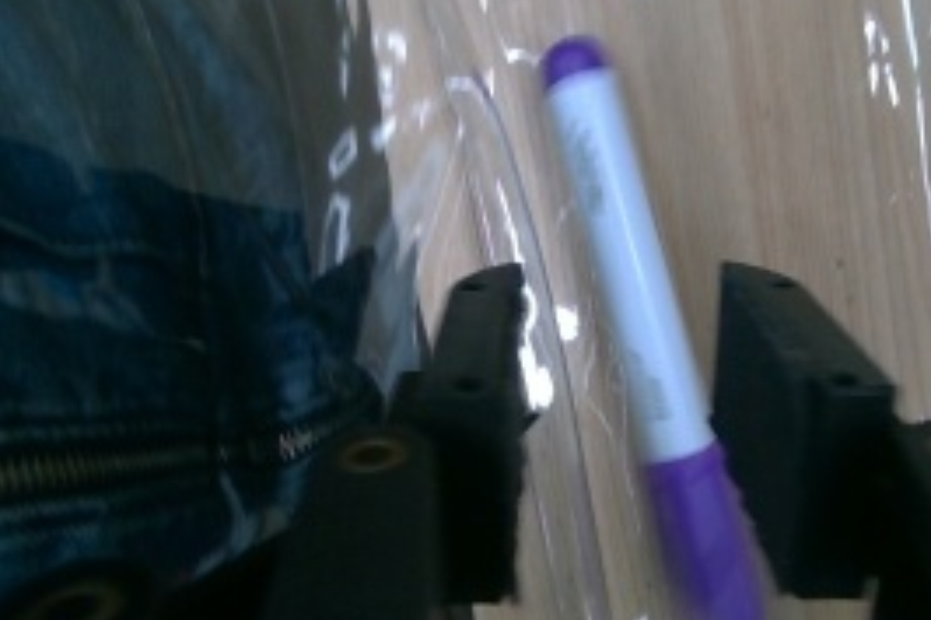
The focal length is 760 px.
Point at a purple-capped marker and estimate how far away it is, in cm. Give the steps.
Pixel: (698, 509)
Edges: (623, 366), (687, 349)
Size in pixels = √((687 - 623)² + (366 - 349)²) = 66 px
True size ≈ 1.4 cm
Distance = focal length × true size / size in pixels = 760 × 1.4 / 66 = 16.1 cm
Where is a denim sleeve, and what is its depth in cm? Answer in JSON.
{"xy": [89, 376], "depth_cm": 16.4}
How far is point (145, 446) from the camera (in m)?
0.17
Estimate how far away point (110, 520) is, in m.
0.16
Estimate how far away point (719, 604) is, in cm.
17.7
